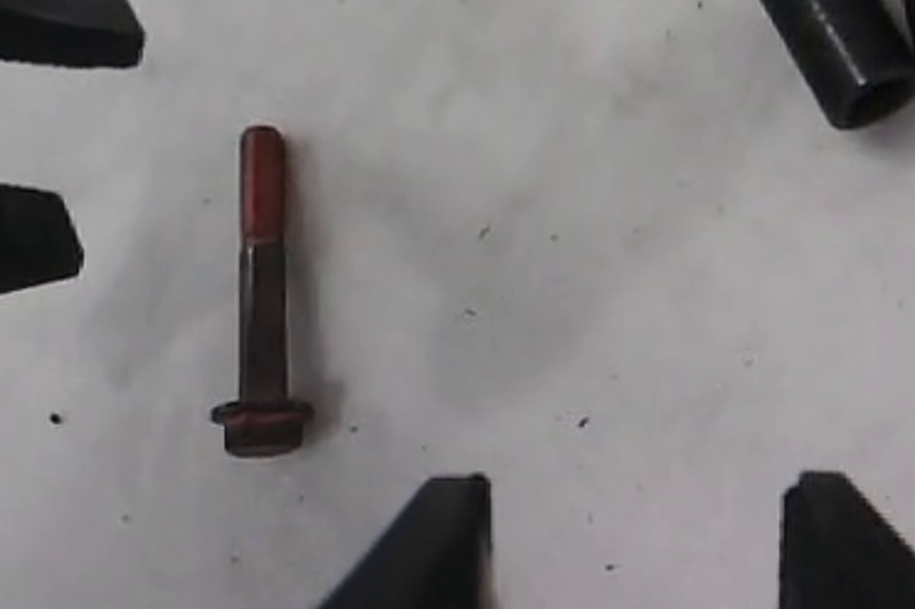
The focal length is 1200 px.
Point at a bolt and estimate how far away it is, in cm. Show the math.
Position in the image: (265, 422)
Endpoints: (262, 126), (262, 457)
Size in pixels = 457 - 126 = 331 px
Actual size: about 7.3 cm
Depth = focal length * actual size / size in pixels = 1200 * 7.3 / 331 = 26.5 cm
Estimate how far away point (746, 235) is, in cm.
21.7
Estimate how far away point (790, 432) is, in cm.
20.7
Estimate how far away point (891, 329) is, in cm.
20.2
